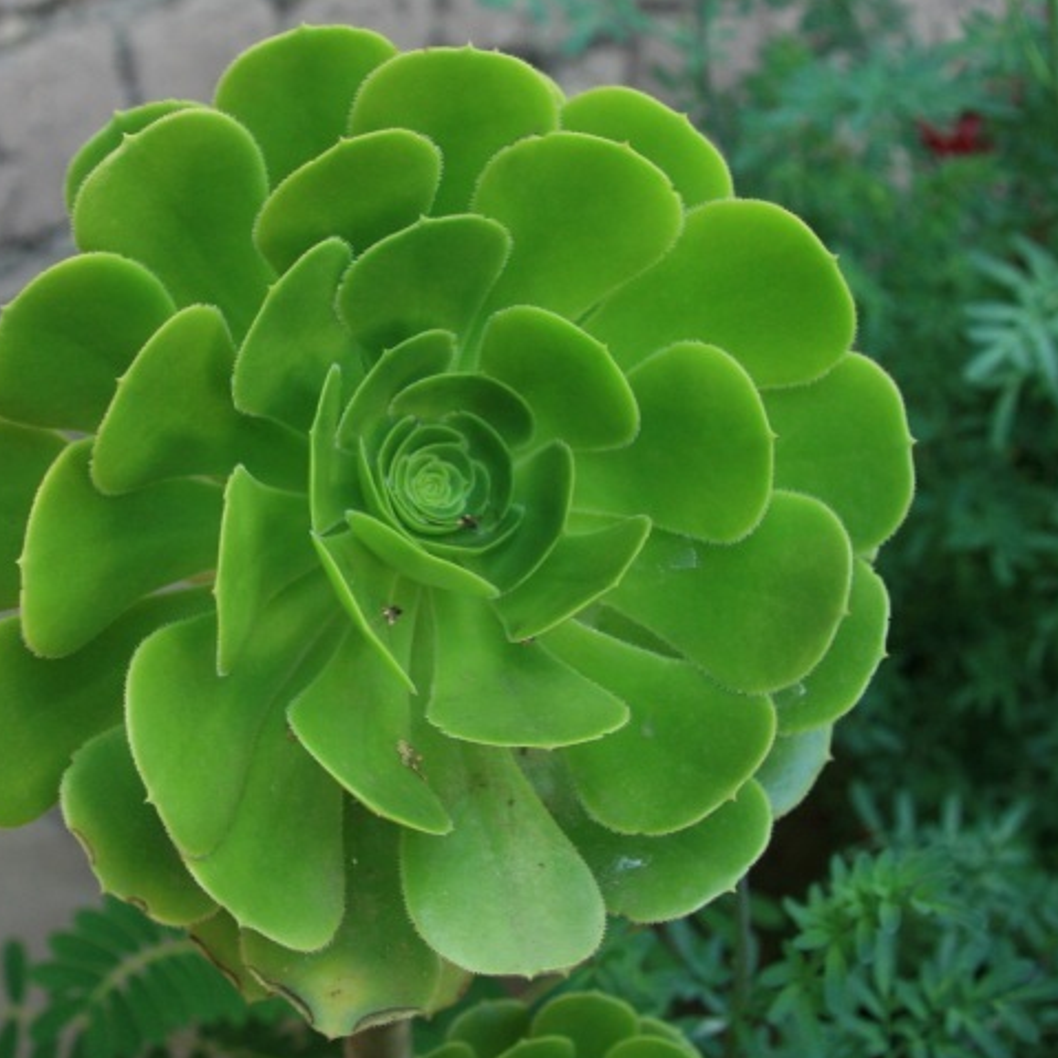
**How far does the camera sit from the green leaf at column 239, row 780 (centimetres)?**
55.1 centimetres

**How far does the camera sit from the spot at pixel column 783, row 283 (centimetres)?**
57.3 centimetres

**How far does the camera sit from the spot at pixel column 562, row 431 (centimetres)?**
57.3 centimetres

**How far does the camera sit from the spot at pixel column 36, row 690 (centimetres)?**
56.4 centimetres

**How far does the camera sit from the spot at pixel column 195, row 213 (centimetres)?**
56.6 centimetres

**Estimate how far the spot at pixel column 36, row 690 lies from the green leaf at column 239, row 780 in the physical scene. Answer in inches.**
2.1 inches

